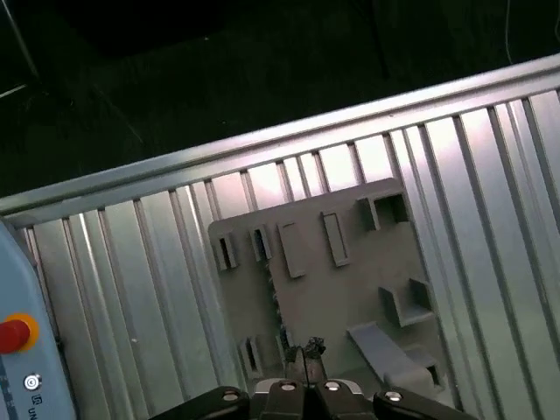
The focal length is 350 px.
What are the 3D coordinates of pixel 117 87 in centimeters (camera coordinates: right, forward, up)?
(-55.9, 119.4, 44.0)

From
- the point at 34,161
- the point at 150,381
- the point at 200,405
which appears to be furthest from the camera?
the point at 34,161

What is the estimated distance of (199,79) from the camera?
1.195 metres

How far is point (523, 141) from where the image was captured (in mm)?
375

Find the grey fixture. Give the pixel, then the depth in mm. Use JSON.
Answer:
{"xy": [350, 297], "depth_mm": 362}

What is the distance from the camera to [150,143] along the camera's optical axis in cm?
118.7

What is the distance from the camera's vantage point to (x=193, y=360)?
0.366 m

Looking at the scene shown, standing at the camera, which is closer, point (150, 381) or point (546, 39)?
point (150, 381)

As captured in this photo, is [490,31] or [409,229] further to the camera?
[490,31]

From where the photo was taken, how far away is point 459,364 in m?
0.368

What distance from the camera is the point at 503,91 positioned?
0.377 meters

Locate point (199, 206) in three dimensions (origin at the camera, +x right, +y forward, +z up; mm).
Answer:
(-85, 371, 8)

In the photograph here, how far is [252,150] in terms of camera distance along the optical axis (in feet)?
1.235

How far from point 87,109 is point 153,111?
23.3cm

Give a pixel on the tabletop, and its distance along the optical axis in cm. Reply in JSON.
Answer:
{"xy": [131, 288], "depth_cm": 36.8}

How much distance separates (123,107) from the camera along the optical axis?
3.913 ft

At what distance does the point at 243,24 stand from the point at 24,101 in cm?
80.7

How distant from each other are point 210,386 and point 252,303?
0.100 metres

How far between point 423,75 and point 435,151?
0.986 m
